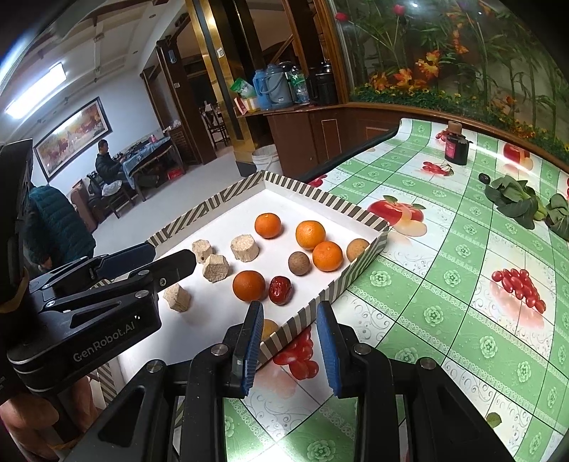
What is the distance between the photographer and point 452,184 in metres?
0.293

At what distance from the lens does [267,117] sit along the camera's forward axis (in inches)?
56.99

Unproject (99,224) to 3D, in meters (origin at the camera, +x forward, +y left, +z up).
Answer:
(3.071, 3.605, 0.559)

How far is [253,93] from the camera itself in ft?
4.757

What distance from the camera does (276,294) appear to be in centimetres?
20.1

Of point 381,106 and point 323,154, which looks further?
point 323,154

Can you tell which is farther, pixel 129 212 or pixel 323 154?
pixel 129 212

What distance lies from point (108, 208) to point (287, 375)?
4.506 m

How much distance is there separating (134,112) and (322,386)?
525.9 centimetres

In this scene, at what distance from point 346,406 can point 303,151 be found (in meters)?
1.606

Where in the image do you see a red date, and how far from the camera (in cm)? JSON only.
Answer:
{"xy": [280, 290], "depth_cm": 20.1}

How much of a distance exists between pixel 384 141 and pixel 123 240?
287.3 cm

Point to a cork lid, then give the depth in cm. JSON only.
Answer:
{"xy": [455, 127], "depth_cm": 29.8}

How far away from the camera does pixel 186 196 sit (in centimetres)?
250.4

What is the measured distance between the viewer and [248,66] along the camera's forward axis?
1.482 metres

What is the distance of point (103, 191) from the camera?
98.76 inches

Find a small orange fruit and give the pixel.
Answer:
(269, 328)

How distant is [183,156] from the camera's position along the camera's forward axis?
335.4 centimetres

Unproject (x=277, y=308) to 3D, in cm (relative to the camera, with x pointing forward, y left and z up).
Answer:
(20.4, 0.8, -5.2)

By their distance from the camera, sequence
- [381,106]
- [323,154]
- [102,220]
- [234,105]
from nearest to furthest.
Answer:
[381,106]
[323,154]
[234,105]
[102,220]

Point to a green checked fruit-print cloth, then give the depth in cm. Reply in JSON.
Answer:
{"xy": [445, 284], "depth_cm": 18.0}
